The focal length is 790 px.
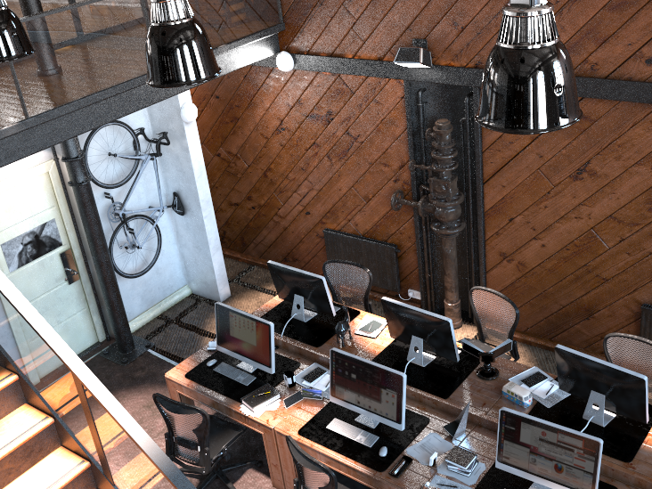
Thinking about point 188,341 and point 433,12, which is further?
point 188,341

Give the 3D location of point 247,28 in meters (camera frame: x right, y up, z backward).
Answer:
(-0.80, 2.20, -7.98)

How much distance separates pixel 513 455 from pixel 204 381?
9.40 feet

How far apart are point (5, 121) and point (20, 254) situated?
240 centimetres

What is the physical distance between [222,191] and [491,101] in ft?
23.9

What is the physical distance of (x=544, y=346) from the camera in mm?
8089

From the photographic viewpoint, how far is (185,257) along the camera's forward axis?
31.9ft

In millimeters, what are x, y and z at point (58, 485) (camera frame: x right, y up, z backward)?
(-1534, -1383, -4605)

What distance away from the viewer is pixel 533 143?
7.21 meters

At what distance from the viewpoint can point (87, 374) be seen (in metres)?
4.31

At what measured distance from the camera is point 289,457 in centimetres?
647

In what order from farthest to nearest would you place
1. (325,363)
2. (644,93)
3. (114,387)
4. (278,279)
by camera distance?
(114,387)
(278,279)
(325,363)
(644,93)

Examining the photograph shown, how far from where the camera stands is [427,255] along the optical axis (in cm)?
858

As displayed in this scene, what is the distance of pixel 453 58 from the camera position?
7315 millimetres

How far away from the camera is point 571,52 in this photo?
260 inches

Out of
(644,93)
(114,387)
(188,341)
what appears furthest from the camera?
(188,341)

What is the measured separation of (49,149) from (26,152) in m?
1.84

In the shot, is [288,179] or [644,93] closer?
[644,93]

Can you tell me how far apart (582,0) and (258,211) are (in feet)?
16.2

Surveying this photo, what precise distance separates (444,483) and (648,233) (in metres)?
2.96

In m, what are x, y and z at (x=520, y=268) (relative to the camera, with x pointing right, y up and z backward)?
(1.96, -0.24, -7.91)

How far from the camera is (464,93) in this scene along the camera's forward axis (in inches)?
301
